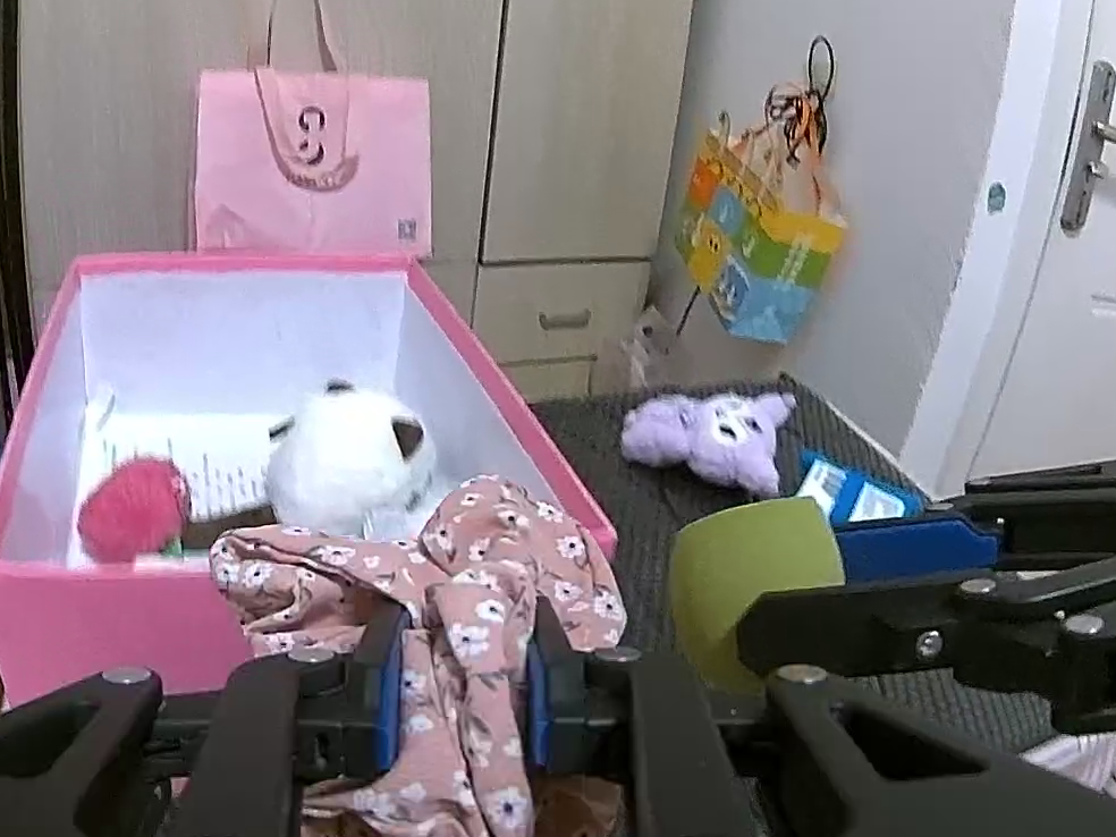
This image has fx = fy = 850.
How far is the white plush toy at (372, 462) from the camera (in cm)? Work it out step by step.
Real span ≈ 8.2 cm
Endpoints: (270, 447), (436, 472)
Span in the image = √((436 - 270)² + (472 - 447)²) = 168 px
Depth = focal length · real span / span in the image = 850 · 8.2 / 168 = 41.5 cm
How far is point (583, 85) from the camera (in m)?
1.261
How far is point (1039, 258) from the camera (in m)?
0.852
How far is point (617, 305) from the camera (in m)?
1.497
